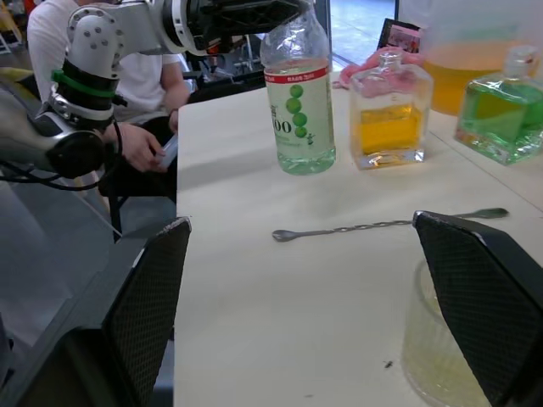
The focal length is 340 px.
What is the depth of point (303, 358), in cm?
25.9
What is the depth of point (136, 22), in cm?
36.1
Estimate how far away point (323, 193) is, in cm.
41.9
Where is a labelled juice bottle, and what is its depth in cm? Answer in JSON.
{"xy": [294, 50], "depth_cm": 33.7}
